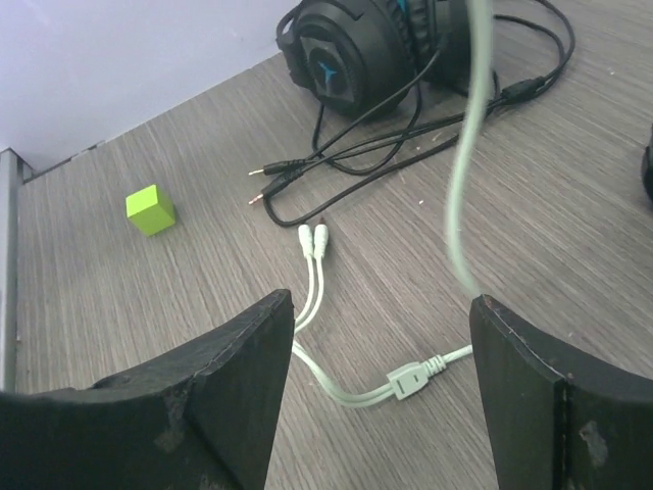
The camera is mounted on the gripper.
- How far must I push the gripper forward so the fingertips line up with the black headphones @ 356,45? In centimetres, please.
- 22 cm
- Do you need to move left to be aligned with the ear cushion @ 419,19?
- no
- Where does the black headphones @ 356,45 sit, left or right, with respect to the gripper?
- left
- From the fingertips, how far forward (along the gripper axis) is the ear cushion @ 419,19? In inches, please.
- 9 in
